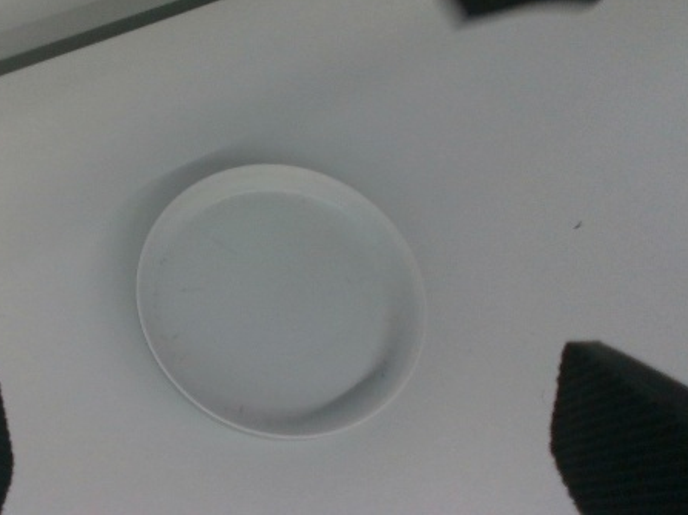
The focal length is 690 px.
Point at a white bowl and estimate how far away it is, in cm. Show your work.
Location: (280, 300)
Edge pixels: (136, 302), (422, 302)
Apparent span = 422 - 136 = 286 px
Real span ≈ 19.2 cm
Distance = focal length · real span / apparent span = 690 · 19.2 / 286 = 46.3 cm
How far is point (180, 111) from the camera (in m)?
0.525
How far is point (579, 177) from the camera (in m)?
0.563
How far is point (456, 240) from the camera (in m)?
0.515
